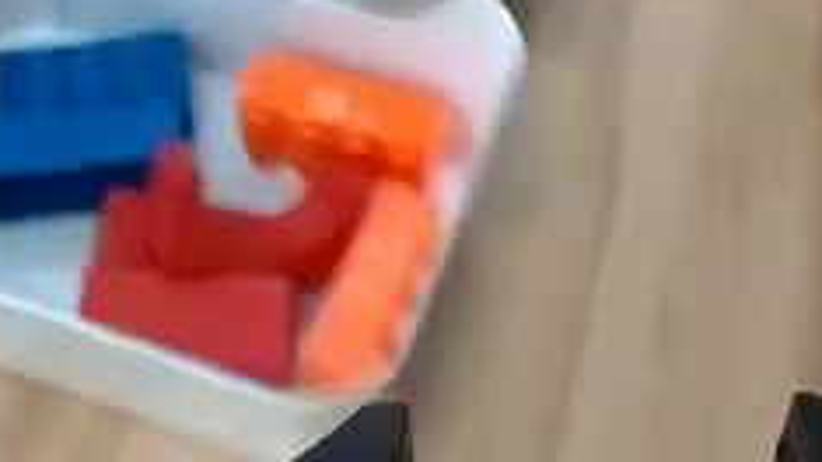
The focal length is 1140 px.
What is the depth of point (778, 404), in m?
0.366
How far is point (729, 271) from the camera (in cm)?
38.7
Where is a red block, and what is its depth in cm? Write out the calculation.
Position in the image: (218, 320)
Edge pixels: (81, 308), (293, 332)
Apparent size = √((293 − 81)² + (332 − 308)²) = 213 px
True size ≈ 6.1 cm
Distance = focal length × true size ÷ apparent size = 1140 × 6.1 ÷ 213 = 32.6 cm
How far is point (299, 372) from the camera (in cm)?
32.7
